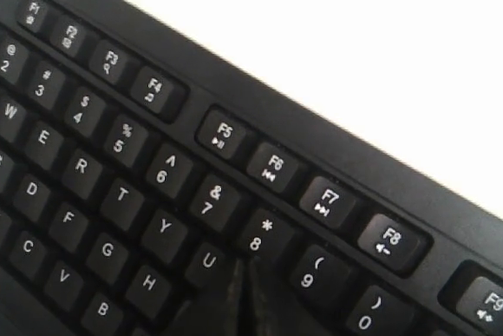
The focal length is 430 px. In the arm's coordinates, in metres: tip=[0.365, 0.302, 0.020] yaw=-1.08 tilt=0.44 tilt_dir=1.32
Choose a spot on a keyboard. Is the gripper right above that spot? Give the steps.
Keyboard: pixel (131, 164)
Spot straight below the gripper: (255, 299)
Error right in the picture ≈ -0.045 m
Error up in the picture ≈ 0.040 m
Picture right, in the arm's axes = (cos(yaw), sin(yaw)) = (cos(-1.08), sin(-1.08)) = (0.471, -0.882)
Picture up, in the arm's axes = (-sin(yaw), cos(yaw)) = (0.882, 0.471)
Move = error right × picture right + error up × picture up = -0.045 × (0.471, -0.882) + 0.040 × (0.882, 0.471) = (0.014, 0.059) m
Goal = tip + move = (0.365, 0.302) + (0.014, 0.059) = (0.379, 0.361) m
Distance to move = √(0.014² + 0.059²) = 0.061 m
Lined up (within 0.02 m)? 0.061 ≥ 0.02, so no
